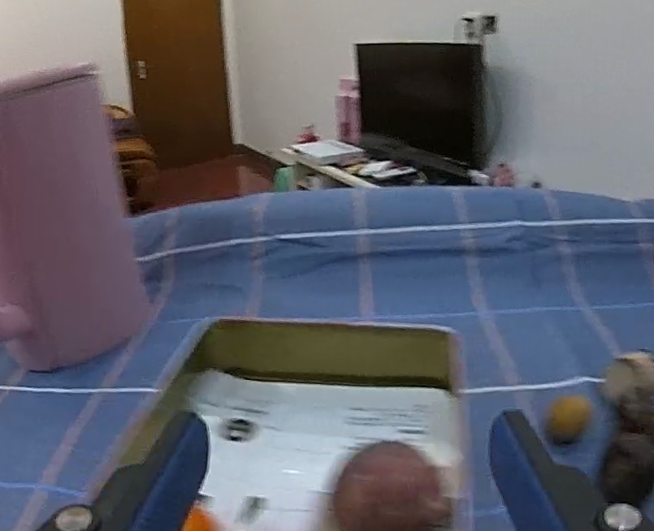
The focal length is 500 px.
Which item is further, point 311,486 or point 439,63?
point 439,63

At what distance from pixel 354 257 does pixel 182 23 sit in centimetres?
425.4

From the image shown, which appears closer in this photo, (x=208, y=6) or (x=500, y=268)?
(x=500, y=268)

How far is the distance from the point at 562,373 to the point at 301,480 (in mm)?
184

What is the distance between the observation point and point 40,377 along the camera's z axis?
324 millimetres

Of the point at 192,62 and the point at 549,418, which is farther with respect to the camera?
the point at 192,62

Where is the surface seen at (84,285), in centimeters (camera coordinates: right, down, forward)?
(-18.0, 1.3, 33.6)

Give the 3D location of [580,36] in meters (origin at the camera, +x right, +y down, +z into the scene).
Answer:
(0.752, -0.701, 1.240)

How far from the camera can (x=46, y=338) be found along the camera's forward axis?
323 millimetres

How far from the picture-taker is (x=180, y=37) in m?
3.904

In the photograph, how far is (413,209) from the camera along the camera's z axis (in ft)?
1.430

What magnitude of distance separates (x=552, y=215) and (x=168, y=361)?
349 millimetres

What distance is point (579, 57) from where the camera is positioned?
1268mm

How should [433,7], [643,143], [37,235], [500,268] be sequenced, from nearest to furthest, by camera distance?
[37,235] → [500,268] → [643,143] → [433,7]

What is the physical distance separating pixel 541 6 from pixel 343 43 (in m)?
1.353

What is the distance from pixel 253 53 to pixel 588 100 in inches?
120.02

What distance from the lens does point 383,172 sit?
76.79 inches

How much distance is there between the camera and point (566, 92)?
1.358 meters

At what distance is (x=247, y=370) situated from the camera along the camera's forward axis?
0.312 meters

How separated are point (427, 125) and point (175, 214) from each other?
5.038 feet

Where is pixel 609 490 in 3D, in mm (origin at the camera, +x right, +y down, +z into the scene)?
(136, 108, 193)

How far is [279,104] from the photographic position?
11.422ft

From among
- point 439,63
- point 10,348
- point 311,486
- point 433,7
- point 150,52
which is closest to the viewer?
point 311,486
